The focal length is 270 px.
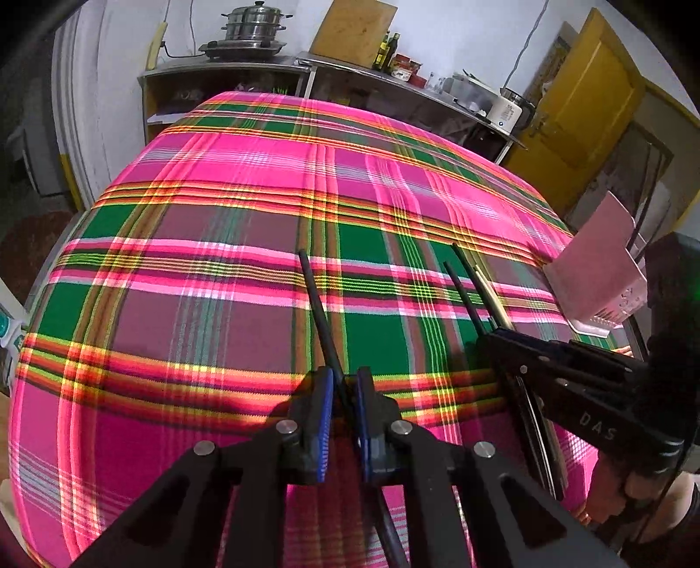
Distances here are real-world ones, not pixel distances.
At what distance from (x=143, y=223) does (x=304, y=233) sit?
0.386 ft

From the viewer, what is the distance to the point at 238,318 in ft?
0.43

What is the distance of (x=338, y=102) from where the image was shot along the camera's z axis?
1.11 meters

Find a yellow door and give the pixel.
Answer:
(582,105)

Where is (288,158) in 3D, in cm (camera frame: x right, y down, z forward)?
(-5.6, -14.1, 22.7)

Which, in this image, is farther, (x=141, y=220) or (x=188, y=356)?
(x=141, y=220)

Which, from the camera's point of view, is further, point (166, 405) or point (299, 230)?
point (299, 230)

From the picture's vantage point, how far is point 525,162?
1167mm

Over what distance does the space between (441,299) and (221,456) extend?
0.16 m

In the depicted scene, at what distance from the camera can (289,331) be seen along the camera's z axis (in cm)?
13.5

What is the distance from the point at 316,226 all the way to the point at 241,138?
0.16 meters

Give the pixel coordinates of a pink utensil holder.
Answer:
(599, 266)

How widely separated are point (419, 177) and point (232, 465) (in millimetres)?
316

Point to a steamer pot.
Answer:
(252, 27)

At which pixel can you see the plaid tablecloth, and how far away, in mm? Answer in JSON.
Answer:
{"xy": [245, 209], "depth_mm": 172}

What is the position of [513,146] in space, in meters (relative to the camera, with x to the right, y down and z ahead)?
(0.930, -0.889, 1.090)

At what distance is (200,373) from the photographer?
0.11 meters

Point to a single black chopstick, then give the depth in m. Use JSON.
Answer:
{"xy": [316, 306], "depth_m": 0.148}

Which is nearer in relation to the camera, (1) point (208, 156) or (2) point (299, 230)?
(2) point (299, 230)

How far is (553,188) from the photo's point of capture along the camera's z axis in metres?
1.31

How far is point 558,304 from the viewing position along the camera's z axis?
241 millimetres

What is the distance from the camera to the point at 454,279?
0.643 feet

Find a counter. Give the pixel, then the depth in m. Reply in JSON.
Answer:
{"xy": [395, 84], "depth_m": 0.805}
